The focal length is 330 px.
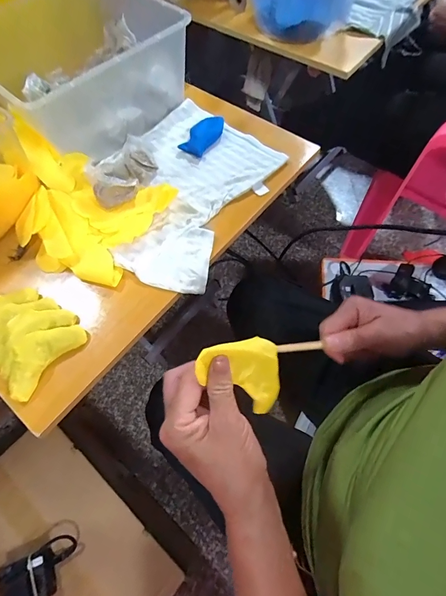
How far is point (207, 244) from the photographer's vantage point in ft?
1.60

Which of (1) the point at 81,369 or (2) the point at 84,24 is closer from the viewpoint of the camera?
(1) the point at 81,369

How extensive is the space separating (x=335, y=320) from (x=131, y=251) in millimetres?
302

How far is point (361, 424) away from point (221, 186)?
1.295 feet

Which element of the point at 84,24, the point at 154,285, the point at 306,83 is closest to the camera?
the point at 154,285

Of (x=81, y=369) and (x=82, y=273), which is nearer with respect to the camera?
(x=81, y=369)

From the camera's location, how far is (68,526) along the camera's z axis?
0.63 meters

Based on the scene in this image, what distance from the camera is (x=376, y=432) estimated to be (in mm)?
324

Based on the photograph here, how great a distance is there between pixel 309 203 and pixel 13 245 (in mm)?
905

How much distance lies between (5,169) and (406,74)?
856 mm

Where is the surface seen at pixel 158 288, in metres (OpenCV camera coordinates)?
(-0.089, -0.013, 0.467)

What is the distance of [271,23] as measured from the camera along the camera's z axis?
0.66 m

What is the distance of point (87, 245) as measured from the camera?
0.49 meters

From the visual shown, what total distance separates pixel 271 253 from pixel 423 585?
952 mm

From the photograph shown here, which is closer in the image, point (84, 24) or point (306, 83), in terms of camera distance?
point (84, 24)

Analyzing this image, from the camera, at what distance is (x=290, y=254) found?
106.4cm

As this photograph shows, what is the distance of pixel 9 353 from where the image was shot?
16.15 inches

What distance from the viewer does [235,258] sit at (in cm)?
105.5

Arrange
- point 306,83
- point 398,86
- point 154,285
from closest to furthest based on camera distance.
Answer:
point 154,285, point 398,86, point 306,83

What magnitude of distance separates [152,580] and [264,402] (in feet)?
1.78

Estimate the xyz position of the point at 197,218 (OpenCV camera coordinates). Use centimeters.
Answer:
(-3.8, -12.1, 51.0)

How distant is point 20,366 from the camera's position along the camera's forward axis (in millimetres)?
404

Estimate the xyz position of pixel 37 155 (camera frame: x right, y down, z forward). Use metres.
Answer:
(-0.296, -0.227, 0.533)
